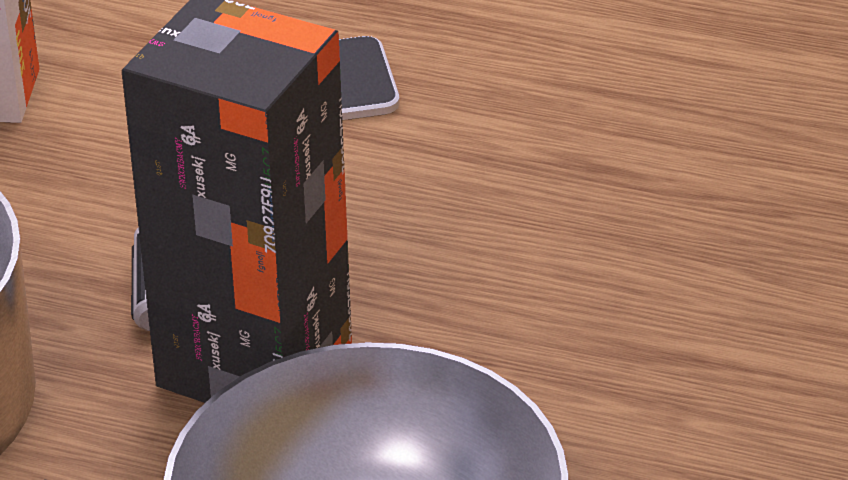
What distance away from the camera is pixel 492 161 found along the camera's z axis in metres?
1.481

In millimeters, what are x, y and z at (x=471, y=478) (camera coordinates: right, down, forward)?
(23, 115, 1268)

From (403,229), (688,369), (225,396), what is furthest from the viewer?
(403,229)

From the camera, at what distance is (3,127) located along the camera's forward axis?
4.960ft

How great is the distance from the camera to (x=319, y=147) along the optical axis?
125.3 centimetres

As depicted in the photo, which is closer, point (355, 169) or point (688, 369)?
point (688, 369)

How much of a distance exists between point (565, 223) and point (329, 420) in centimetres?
21.9

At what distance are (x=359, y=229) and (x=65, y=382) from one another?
190mm

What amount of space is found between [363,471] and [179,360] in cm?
11.3

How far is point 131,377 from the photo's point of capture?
1348 mm

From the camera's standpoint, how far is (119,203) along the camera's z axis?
145.7 cm

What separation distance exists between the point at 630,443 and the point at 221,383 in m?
0.206

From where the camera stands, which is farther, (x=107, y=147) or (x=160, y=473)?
(x=107, y=147)

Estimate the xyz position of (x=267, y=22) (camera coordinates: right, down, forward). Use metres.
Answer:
(-0.074, -0.102, 1.240)

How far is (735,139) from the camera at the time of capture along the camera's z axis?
1493 millimetres

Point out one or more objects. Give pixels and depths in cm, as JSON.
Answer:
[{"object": "box", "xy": [238, 192], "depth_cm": 122.7}]

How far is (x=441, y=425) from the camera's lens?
1.281 metres

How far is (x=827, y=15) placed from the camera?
5.201 ft
